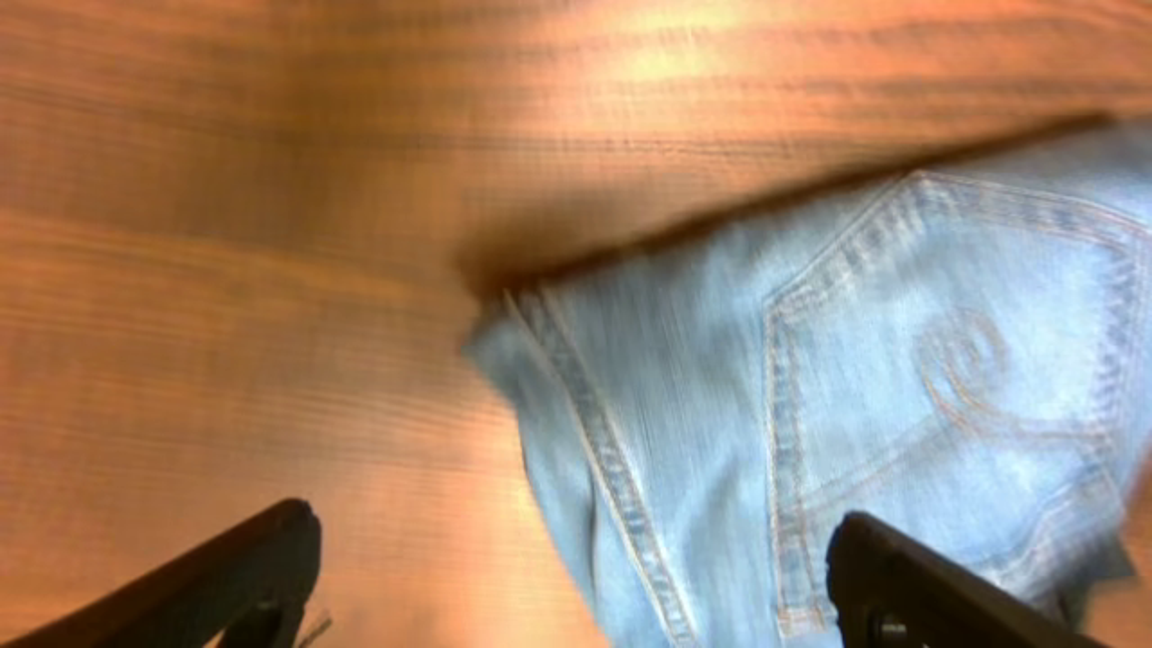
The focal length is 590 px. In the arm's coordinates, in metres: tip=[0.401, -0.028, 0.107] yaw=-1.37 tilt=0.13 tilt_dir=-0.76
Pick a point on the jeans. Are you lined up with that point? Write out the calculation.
Jeans: pixel (846, 396)
Where the gripper would land: (539, 297)
Gap right in the picture: about 0.121 m
Gap up in the picture: about -0.044 m
Picture right, in the arm's axes = (cos(yaw), sin(yaw)) = (cos(-1.37), sin(-1.37)) = (0.199, -0.980)
Picture up, in the arm's axes = (-sin(yaw), cos(yaw)) = (0.980, 0.199)
Move = gap right * picture right + gap up * picture up = 0.121 * (0.199, -0.980) + (-0.044) * (0.980, 0.199) = (-0.019, -0.127) m
New position = tip + move = (0.401, -0.028) + (-0.019, -0.127) = (0.382, -0.155) m
Length of the move = sqrt((-0.019)^2 + (-0.127)^2) = 0.128 m
Lined up (within 0.02 m)? 0.128 >= 0.02, so no
